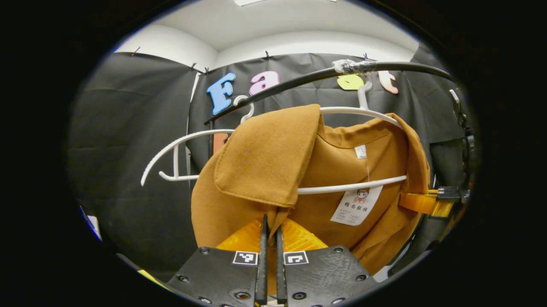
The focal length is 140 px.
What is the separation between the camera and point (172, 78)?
0.572m

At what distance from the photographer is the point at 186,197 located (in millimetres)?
687

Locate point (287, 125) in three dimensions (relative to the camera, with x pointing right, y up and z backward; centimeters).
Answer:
(1.1, 2.7, -10.0)

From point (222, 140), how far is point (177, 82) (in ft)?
2.010

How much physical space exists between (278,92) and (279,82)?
25.23 inches

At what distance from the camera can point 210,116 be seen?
31.55 inches

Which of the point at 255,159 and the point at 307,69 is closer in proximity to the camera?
the point at 255,159

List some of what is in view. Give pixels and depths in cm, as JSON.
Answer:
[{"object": "brown shirt", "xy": [337, 162], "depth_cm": 12.7}]

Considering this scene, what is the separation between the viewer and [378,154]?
13.3 centimetres

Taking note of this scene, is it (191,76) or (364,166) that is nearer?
(364,166)

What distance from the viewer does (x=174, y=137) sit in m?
0.657

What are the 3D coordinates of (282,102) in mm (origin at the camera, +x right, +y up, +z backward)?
(52, 347, -710)

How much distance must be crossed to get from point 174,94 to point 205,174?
916 mm

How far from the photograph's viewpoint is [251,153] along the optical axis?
3.61 inches

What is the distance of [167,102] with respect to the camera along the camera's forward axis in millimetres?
592

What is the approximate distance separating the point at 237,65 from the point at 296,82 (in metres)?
0.937

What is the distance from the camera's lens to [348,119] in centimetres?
62.2

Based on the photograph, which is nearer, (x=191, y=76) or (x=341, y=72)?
(x=341, y=72)
